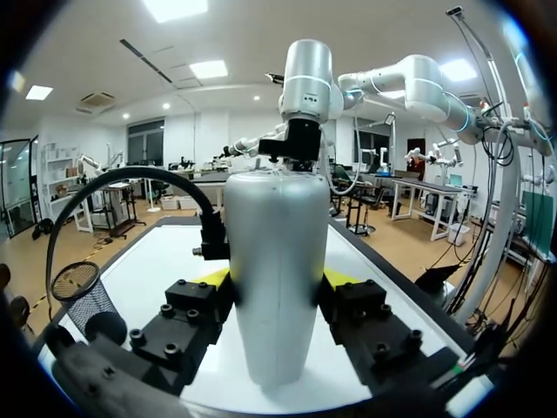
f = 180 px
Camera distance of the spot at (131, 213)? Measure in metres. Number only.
2.809
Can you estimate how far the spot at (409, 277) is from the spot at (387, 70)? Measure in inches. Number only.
67.6
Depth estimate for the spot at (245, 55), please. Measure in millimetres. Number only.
2101
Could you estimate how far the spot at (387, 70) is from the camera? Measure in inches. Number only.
15.1
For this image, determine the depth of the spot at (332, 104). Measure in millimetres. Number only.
384
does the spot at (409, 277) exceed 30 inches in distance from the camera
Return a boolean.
true
